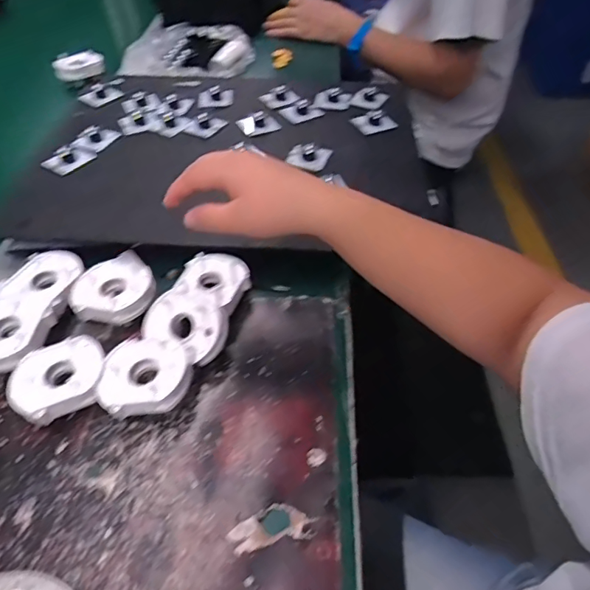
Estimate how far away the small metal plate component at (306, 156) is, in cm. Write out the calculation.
Edges: (290, 151), (326, 164)
Actual size ≈ 4.7 cm
Size in pixels = sqrt((326 - 290)^2 + (164 - 151)^2) = 38 px
Focal length ≈ 480 px
Distance from the camera = focal length * actual size / size in pixels = 480 * 4.7 / 38 = 59.4 cm
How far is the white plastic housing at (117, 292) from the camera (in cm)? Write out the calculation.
Edges: (73, 312), (152, 272)
Actual size ≈ 8.3 cm
Size in pixels = sqrt((152 - 73)^2 + (312 - 272)^2) = 89 px
Distance from the camera = focal length * actual size / size in pixels = 480 * 8.3 / 89 = 44.8 cm
